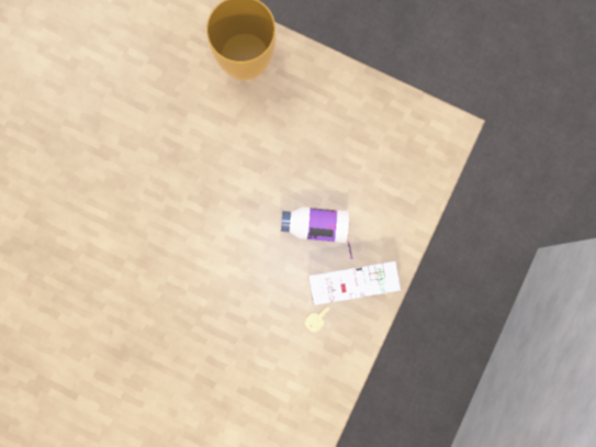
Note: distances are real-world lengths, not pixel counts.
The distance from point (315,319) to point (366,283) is 93 millimeters.
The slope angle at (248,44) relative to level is 0 degrees.
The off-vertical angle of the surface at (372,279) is 90 degrees.
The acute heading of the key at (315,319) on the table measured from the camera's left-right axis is 45 degrees.
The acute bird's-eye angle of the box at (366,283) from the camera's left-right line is 10 degrees.
